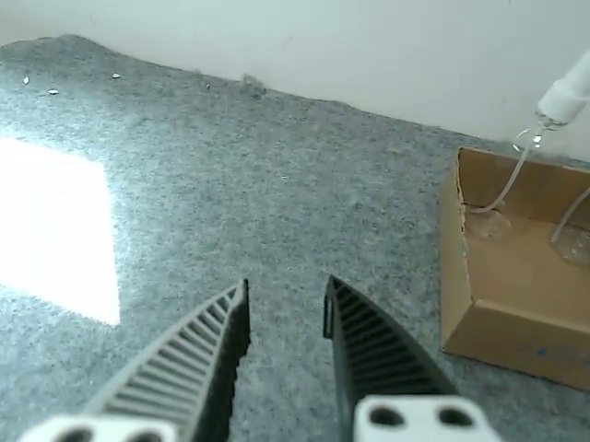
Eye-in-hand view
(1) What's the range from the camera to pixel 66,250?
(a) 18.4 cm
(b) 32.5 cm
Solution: (b) 32.5 cm
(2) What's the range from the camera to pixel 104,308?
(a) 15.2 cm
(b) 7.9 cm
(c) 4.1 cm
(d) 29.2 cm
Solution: (d) 29.2 cm
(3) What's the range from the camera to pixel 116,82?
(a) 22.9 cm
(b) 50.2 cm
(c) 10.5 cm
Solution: (b) 50.2 cm
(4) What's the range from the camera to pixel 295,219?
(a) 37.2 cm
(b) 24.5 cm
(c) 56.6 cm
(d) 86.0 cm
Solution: (a) 37.2 cm
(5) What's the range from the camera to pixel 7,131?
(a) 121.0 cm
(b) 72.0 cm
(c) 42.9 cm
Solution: (c) 42.9 cm
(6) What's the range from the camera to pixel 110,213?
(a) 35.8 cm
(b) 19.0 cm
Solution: (a) 35.8 cm
